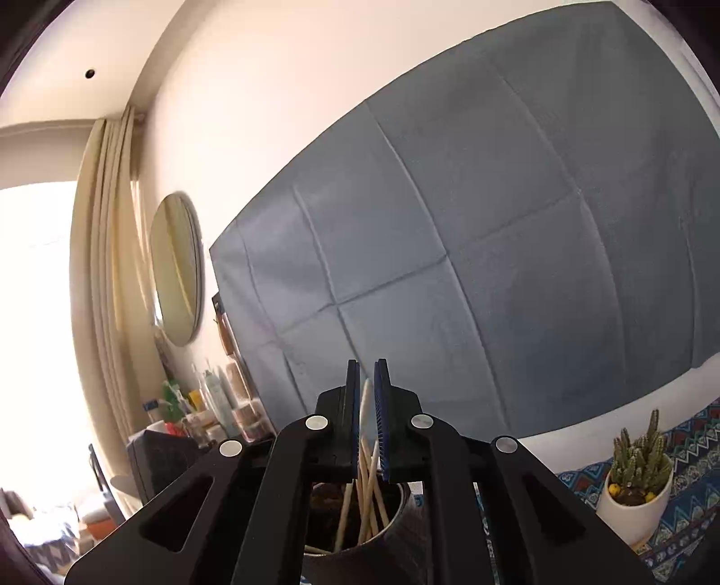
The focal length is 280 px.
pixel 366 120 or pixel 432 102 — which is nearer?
pixel 432 102

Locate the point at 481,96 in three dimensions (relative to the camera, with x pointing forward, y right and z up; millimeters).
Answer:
(290, 176, 291)

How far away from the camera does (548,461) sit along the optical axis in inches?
11.75

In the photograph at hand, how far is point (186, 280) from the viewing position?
80.0 centimetres

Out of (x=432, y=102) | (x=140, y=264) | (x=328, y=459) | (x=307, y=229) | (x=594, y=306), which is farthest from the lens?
(x=140, y=264)

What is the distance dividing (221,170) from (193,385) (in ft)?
2.596

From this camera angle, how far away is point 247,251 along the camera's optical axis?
1.983 feet

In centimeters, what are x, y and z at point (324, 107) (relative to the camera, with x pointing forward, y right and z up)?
(43.4, -6.7, 36.7)

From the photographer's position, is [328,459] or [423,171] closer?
[328,459]

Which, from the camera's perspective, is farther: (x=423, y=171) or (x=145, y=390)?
(x=145, y=390)

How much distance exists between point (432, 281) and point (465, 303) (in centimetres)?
5.6

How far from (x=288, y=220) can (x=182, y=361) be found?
0.838 meters

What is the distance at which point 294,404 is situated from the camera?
0.596 metres

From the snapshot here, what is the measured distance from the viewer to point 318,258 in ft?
1.602

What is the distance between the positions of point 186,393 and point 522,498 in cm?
116.1

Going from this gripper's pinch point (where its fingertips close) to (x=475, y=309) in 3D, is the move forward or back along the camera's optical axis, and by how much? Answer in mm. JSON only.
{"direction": "forward", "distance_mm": 223}

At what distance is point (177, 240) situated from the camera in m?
0.806

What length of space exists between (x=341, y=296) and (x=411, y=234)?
161 millimetres

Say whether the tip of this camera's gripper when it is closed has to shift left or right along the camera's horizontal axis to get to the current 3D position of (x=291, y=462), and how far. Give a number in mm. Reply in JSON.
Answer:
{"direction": "left", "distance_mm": 18}

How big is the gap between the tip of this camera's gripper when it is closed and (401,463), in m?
0.065

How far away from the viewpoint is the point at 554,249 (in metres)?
0.282

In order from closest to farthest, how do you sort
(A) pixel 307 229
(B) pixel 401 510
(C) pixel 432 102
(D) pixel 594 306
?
(B) pixel 401 510
(D) pixel 594 306
(C) pixel 432 102
(A) pixel 307 229

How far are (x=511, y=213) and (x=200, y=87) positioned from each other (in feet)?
3.702

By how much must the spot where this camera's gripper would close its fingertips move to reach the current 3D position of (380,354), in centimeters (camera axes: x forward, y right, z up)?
(31.6, 3.4, -5.3)

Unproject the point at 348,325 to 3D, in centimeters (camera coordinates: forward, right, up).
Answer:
(47.1, -1.7, -4.4)

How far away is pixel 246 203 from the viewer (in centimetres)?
58.5

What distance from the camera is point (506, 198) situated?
1.007ft
